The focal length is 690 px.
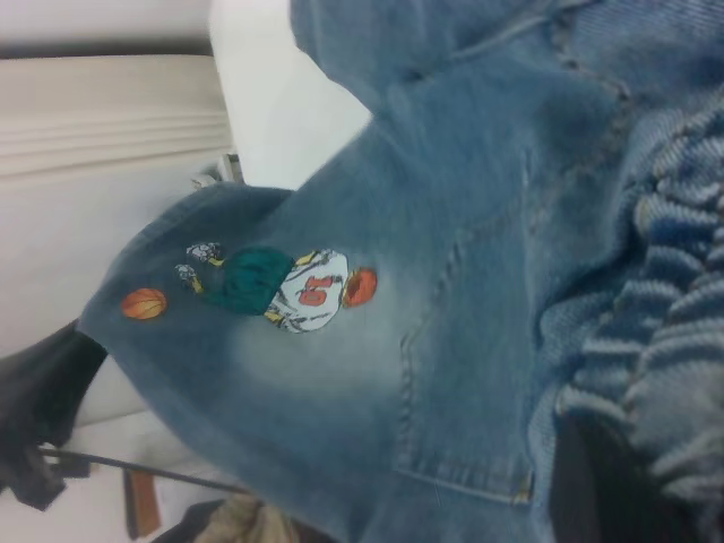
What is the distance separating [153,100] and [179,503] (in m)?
2.324

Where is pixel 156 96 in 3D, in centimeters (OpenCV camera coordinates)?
(-30.3, -27.5, 105.2)

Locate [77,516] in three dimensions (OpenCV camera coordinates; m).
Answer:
(-1.222, 1.049, 3.048)

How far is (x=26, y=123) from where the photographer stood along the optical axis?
0.985m

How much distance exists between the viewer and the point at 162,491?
2979 millimetres

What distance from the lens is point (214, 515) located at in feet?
8.897

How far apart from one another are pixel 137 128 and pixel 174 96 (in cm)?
7.5

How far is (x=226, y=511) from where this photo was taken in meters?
2.686

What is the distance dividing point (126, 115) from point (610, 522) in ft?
3.469

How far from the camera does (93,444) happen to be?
126.25 inches

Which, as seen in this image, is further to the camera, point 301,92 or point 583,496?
point 301,92

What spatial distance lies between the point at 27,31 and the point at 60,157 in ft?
0.591

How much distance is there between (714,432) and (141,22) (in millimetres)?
1059

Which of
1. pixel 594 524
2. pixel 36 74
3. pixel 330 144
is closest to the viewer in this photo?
pixel 594 524

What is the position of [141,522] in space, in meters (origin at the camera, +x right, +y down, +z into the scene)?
(-0.897, 1.026, 2.911)

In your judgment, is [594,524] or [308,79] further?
[308,79]

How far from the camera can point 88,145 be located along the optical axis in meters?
1.038

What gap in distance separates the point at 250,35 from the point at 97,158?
432 mm

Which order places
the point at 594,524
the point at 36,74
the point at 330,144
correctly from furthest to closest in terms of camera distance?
the point at 36,74, the point at 330,144, the point at 594,524

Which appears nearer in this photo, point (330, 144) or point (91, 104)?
point (330, 144)

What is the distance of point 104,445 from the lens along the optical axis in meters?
3.214

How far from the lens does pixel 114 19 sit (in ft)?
3.285

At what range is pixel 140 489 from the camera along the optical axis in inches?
116.87
